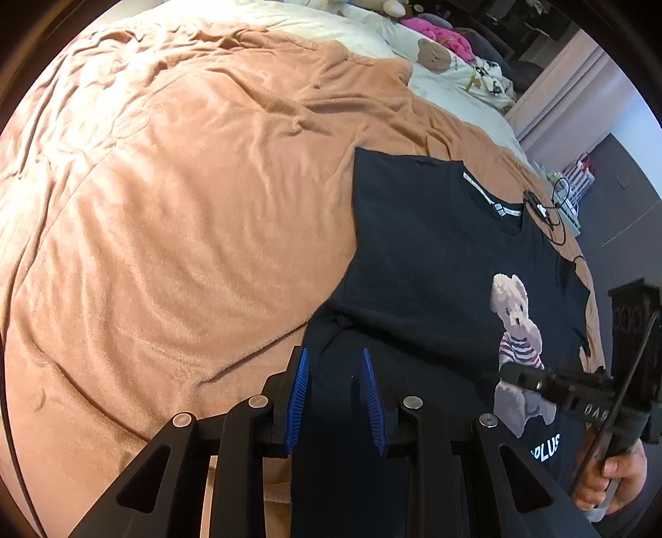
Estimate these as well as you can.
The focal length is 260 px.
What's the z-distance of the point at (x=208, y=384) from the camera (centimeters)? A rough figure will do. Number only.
13
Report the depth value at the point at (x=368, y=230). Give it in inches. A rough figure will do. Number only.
9
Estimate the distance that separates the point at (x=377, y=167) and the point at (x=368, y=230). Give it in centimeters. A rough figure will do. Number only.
10
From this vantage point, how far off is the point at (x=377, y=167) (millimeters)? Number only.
270
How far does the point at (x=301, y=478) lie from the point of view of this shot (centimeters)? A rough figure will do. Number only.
12
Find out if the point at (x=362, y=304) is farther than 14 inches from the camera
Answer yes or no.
no
